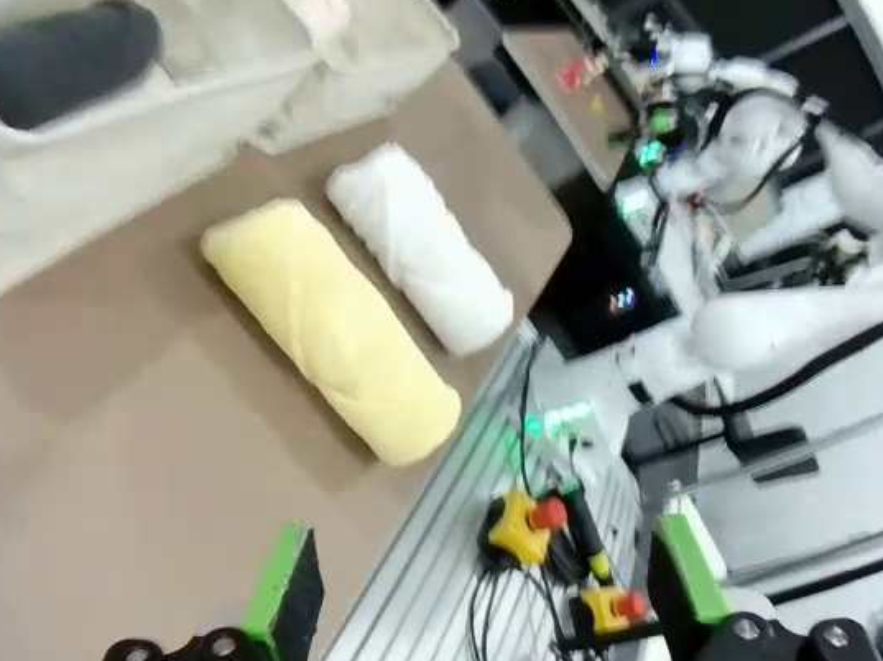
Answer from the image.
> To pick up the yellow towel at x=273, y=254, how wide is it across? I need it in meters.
about 0.079 m
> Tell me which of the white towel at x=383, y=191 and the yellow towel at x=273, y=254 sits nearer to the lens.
the yellow towel
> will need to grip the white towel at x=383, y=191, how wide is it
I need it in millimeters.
about 79 mm
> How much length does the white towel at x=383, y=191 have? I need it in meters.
about 0.206 m
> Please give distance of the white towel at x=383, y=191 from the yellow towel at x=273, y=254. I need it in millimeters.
about 156 mm
